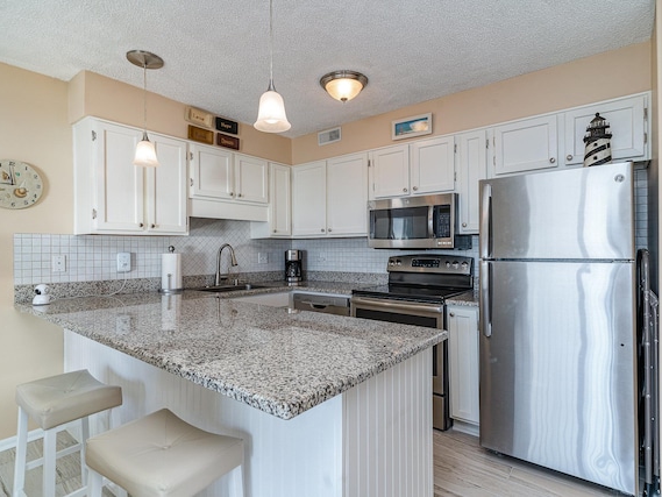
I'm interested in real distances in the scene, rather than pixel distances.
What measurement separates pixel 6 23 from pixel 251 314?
1.94m

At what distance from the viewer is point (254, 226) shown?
365 centimetres

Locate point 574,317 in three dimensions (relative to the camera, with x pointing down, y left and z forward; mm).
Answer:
(352, -1250, 1888)

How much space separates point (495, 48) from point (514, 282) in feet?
4.46

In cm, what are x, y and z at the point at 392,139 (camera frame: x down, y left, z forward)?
(-92, -52, 309)

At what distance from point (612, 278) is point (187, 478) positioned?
199 cm

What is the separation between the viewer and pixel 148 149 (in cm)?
203

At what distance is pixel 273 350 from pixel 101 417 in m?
1.79

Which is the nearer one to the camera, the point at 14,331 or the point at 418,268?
the point at 14,331

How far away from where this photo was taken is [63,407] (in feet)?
4.80

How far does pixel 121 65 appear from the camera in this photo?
2.30 m

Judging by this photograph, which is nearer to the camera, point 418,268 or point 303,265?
point 418,268

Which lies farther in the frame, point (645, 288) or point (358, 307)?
point (358, 307)

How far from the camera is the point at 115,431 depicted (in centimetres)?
118

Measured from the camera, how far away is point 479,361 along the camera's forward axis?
221 cm

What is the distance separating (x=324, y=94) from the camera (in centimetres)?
276

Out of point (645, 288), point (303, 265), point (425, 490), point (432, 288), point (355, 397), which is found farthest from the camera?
point (303, 265)

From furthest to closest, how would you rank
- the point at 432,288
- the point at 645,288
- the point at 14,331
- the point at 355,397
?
the point at 432,288, the point at 14,331, the point at 645,288, the point at 355,397

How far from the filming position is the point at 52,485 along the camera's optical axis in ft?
4.66

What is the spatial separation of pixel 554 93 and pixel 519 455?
2215 millimetres

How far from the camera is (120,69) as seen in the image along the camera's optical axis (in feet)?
7.68

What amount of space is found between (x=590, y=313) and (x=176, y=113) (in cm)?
299

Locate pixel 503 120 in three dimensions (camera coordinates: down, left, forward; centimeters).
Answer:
(-89, -120, 256)
